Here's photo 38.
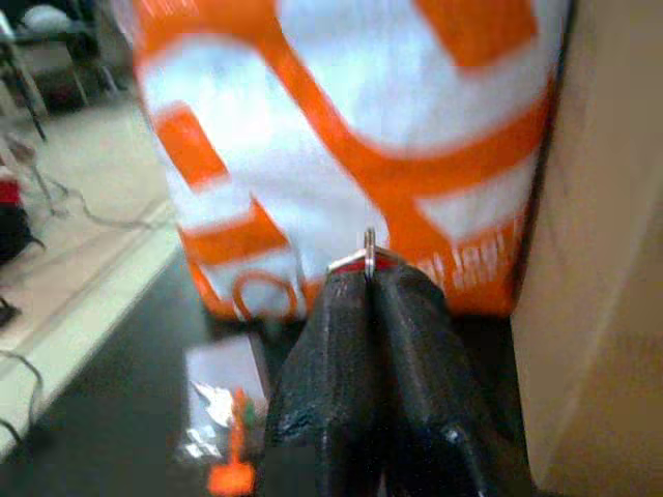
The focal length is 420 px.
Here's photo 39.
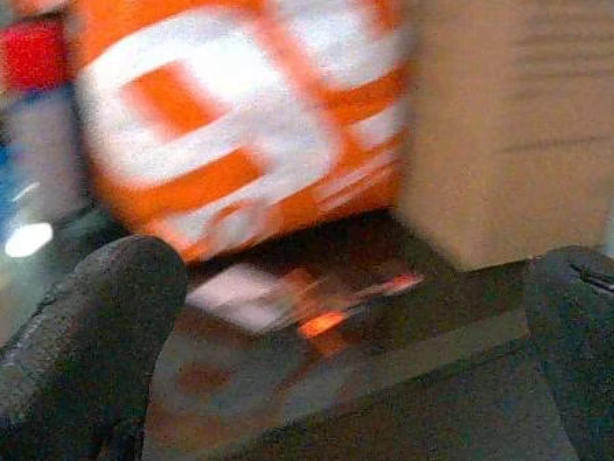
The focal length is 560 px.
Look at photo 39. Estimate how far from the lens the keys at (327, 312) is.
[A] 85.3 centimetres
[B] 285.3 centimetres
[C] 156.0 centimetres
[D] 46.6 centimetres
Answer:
[D]
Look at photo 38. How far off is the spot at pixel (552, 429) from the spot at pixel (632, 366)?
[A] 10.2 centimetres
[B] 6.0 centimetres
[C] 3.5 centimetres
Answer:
[B]
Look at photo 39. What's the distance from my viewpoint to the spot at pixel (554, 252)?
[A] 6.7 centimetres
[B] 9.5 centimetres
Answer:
[B]
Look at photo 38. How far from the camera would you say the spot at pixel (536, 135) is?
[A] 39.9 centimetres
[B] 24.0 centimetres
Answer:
[B]
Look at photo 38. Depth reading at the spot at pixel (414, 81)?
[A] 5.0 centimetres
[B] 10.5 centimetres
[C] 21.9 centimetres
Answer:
[C]
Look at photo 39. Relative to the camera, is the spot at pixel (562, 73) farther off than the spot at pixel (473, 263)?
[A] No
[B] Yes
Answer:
[A]
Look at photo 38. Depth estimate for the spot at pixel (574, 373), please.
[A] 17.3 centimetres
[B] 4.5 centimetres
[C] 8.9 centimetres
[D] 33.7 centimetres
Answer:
[A]
